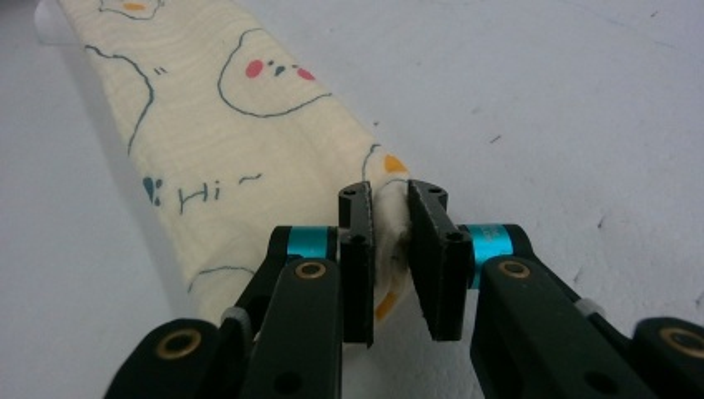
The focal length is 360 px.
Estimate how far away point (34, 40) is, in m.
0.221
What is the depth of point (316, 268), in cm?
7.0
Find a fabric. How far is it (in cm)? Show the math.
Pixel: (248, 147)
Opposite edges: (146, 191), (341, 106)
Size in pixels = sqrt((341 - 146)**2 + (191 - 106)**2) = 213 px
True size ~ 7.6 cm
Distance from the camera = focal length * true size / size in pixels = 360 * 7.6 / 213 = 12.8 cm
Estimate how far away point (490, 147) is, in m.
0.126
